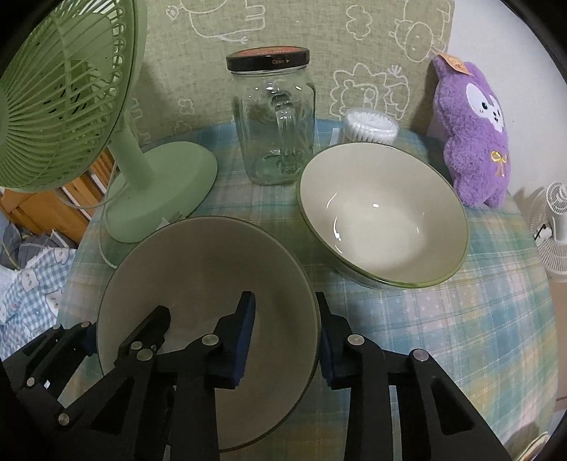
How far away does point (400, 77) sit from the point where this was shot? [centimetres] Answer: 21.1 cm
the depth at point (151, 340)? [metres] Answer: 0.101 m
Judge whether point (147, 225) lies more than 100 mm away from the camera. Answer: yes
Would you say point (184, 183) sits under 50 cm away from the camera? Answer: yes
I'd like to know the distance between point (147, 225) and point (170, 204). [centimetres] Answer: 3.4 cm
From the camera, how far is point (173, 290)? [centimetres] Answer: 13.3 cm
